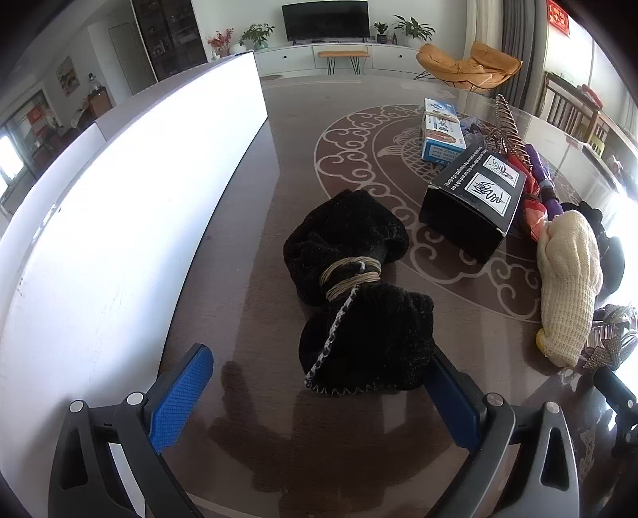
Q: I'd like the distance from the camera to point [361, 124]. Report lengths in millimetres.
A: 242 mm
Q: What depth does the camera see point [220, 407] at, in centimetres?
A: 11.1 cm
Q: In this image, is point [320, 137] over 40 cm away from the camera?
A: nope
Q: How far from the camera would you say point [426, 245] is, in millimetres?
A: 147 mm
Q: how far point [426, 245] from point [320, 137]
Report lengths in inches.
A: 6.6 in
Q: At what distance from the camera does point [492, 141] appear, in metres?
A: 0.188 m
